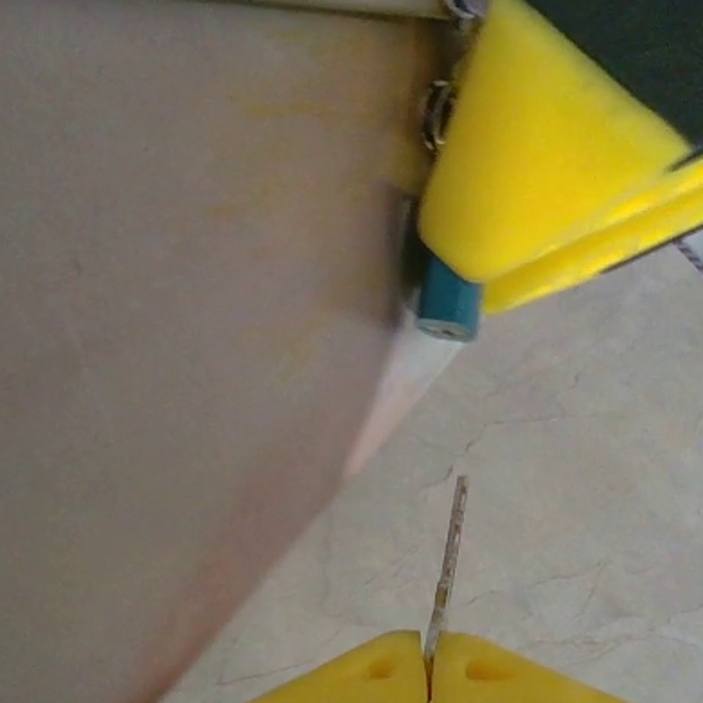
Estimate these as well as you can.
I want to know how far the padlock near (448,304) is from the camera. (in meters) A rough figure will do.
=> Approximately 0.12 m.
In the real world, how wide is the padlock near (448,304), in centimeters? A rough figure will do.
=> Probably around 1 cm.
